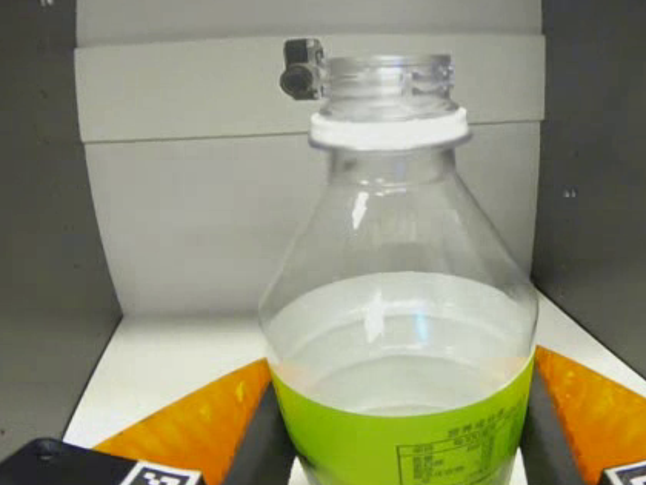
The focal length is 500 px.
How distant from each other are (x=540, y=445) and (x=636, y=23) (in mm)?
261

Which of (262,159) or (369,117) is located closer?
(369,117)

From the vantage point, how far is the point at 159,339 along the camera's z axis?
0.379 m

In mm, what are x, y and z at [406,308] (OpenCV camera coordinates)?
(16, 15, 96)

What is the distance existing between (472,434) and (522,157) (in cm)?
30.8

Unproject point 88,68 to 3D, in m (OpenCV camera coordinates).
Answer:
(-0.177, -0.130, 0.310)

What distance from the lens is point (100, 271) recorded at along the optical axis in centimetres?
36.8

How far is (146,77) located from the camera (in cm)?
31.4

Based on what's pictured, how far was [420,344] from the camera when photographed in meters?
0.095

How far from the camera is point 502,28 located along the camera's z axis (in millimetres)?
310

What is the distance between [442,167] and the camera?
9.8cm

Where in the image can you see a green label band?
(403,473)

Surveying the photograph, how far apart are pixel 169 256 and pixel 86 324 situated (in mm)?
92

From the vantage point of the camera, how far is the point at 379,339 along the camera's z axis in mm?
96

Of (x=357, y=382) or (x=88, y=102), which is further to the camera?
(x=88, y=102)

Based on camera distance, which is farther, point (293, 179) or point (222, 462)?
point (293, 179)

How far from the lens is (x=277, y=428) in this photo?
0.391ft

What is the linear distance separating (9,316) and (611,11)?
1.353 ft
